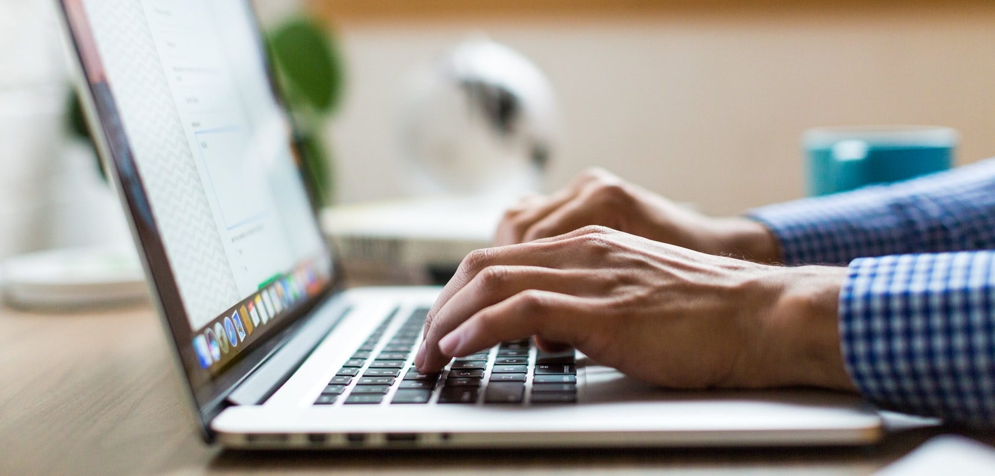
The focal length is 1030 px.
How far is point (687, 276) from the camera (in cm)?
44.3
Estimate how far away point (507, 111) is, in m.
0.912
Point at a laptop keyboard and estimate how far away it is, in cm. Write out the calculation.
Position in the image: (455, 379)
Opposite edges: (338, 371), (575, 376)
Size in the image = sqrt((575 - 338)**2 + (376 - 371)**2) = 237 px
Physical size ~ 10.0 cm
Depth = focal length * physical size / size in the image = 1030 * 10.0 / 237 = 43.5 cm
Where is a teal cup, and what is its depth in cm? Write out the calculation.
Position in the image: (874, 155)
Opposite edges: (808, 161), (955, 145)
Size in the image = sqrt((955 - 808)**2 + (161 - 145)**2) = 148 px
Physical size ~ 10.8 cm
Depth = focal length * physical size / size in the image = 1030 * 10.8 / 148 = 75.2 cm
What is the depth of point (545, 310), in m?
0.418
